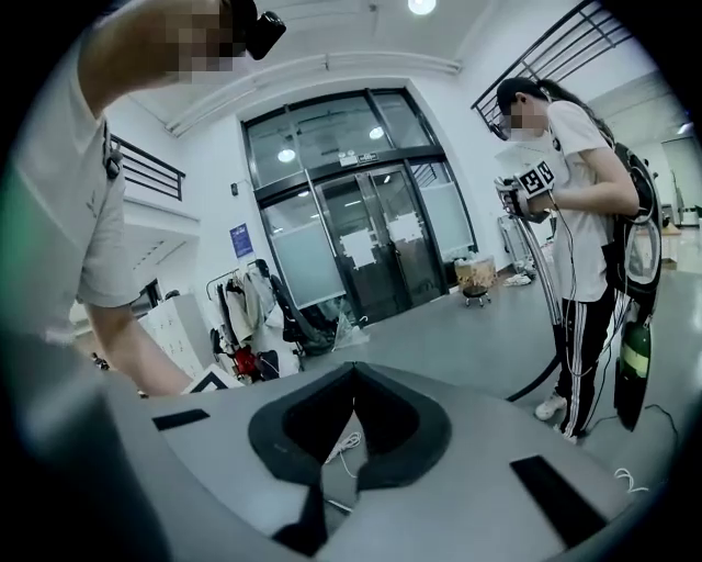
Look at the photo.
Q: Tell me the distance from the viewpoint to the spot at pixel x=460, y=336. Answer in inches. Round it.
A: Its depth is about 61 in.
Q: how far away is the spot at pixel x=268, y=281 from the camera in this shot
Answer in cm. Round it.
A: I'd estimate 202 cm.
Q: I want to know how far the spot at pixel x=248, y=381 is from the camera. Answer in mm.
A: 1904 mm, roughly.
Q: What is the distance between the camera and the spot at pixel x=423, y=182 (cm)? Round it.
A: About 267 cm.
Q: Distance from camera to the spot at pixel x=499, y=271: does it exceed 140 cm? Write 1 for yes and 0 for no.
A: 1
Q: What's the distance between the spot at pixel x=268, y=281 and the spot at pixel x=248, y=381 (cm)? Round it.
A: That's roughly 148 cm.
